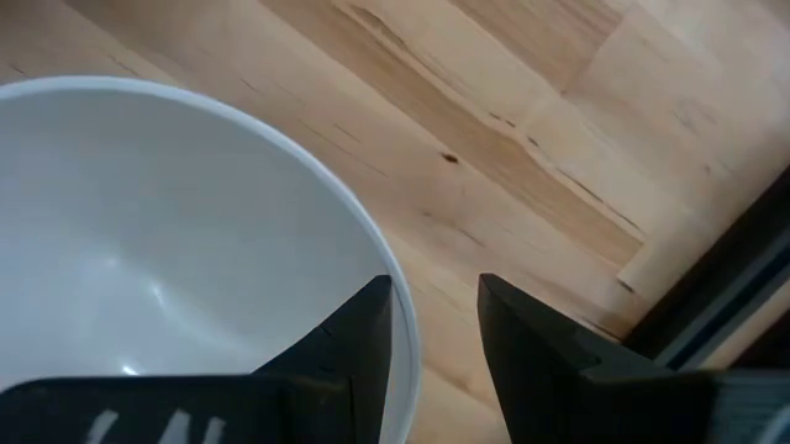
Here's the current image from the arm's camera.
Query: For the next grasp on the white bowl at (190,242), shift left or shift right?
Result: left
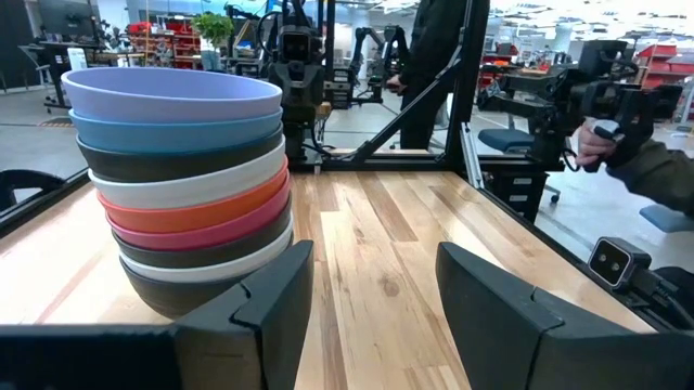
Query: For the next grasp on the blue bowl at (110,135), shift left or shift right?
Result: left
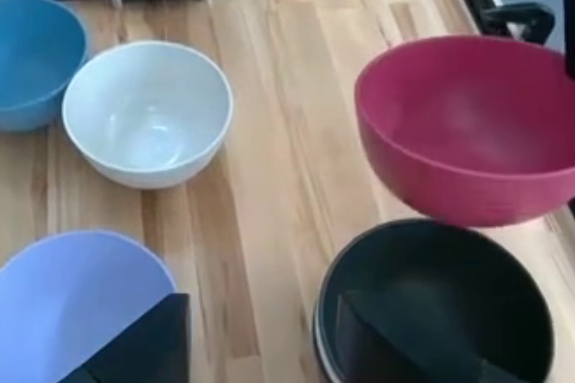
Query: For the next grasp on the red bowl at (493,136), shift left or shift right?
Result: right
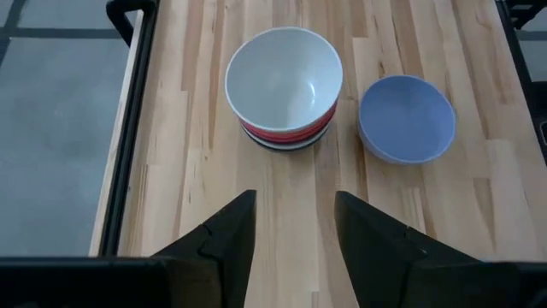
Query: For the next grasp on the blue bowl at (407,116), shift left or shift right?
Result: right
